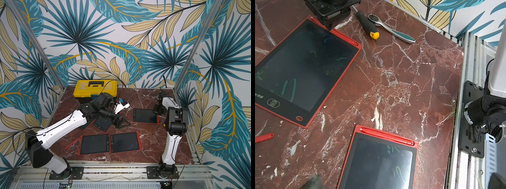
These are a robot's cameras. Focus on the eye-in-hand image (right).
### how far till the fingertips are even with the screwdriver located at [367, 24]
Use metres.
Around 0.403m to go.

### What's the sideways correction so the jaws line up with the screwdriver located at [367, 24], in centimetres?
Approximately 10.0cm left.

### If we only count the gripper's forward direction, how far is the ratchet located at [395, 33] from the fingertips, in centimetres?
43.5cm or so.

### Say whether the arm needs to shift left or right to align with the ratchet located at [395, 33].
Left, no doubt.

